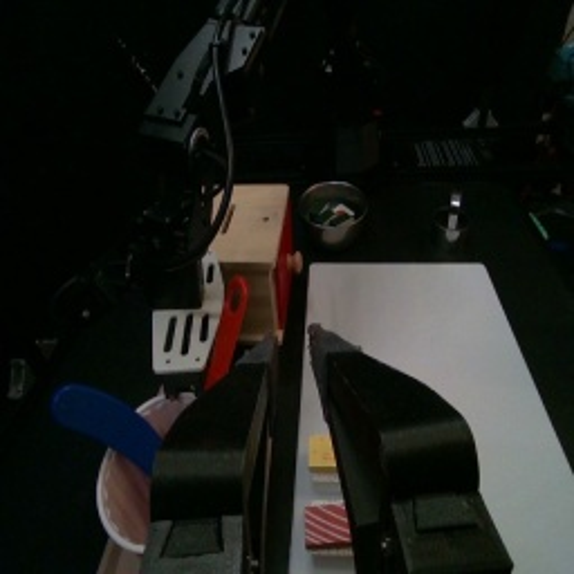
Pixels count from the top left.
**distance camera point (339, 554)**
about 271 millimeters

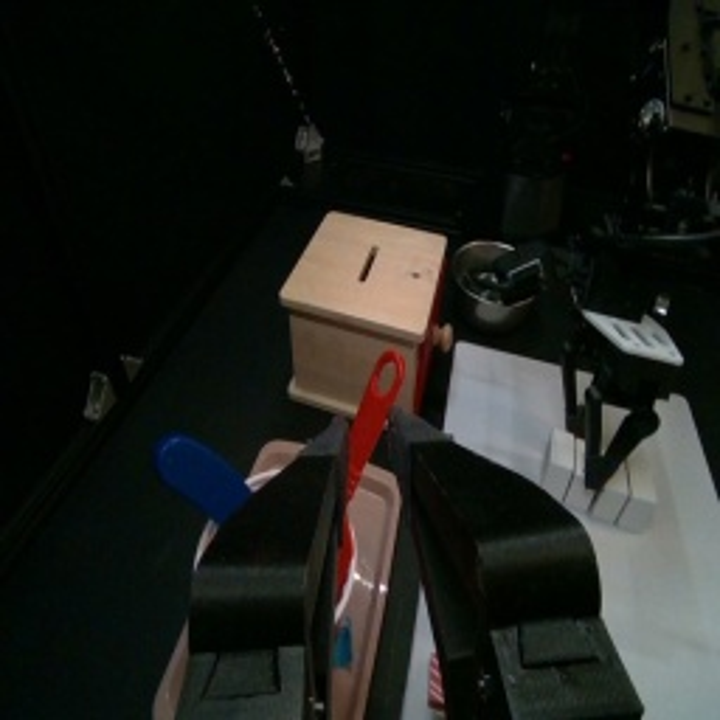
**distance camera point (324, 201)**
about 641 millimeters

